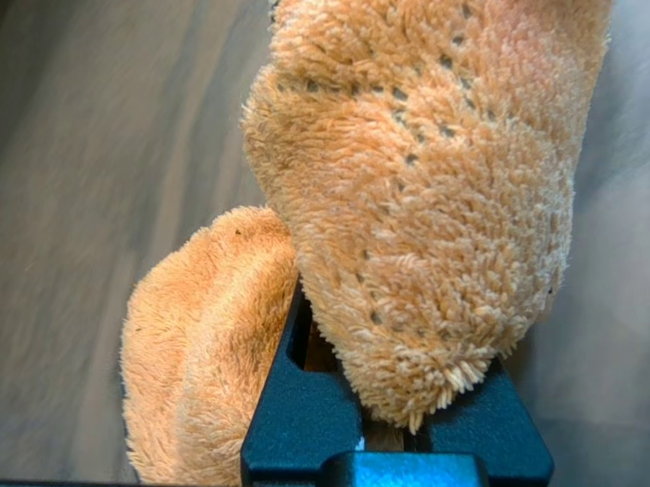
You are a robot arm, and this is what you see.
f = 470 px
distance from camera to the surface at (395, 160)? Reply in plain English. Looks like 7.2 centimeters.
Compute the depth of the fluffy cloth at (421, 198) in camera coordinates. Reply in plain English. Close to 7.2 centimeters.
Determine whether the surface at (426, 428) is located at a distance greater than 10 centimeters from the camera. No
What is the true 3D distance from the fluffy cloth at (421, 198) to the surface at (426, 428)? Reply in plain English. It's about 3.7 centimeters.
In this photo, does the surface at (475, 265) lie less than 10 centimeters from the point the shot was taken from? Yes
Give the depth of the surface at (458, 431) relative to the camera. Reply in plain English. Estimated at 7.3 centimeters.
the depth at the surface at (379, 344)? Reply in plain English. 7.5 centimeters from the camera.
